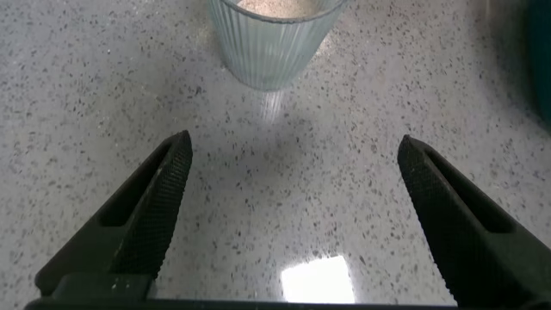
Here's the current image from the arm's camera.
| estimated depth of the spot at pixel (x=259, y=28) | 13 cm |
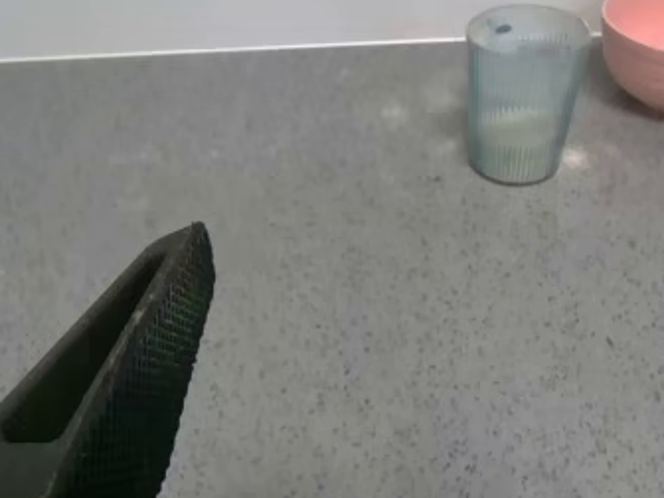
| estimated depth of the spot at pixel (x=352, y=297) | 41 cm |
